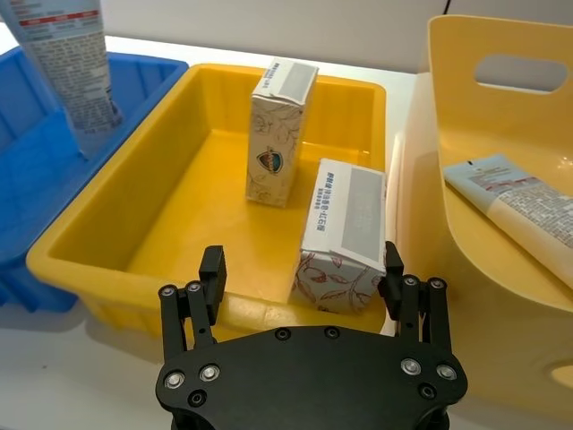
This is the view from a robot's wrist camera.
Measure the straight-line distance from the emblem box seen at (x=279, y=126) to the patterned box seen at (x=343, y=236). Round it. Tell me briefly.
It's about 11 cm.
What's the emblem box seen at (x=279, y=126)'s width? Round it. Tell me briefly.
Best guess: 4 cm.
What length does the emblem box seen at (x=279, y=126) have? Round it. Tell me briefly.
Best guess, 11 cm.
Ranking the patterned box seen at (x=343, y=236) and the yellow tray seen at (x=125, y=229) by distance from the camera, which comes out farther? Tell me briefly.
The yellow tray lies farther out.
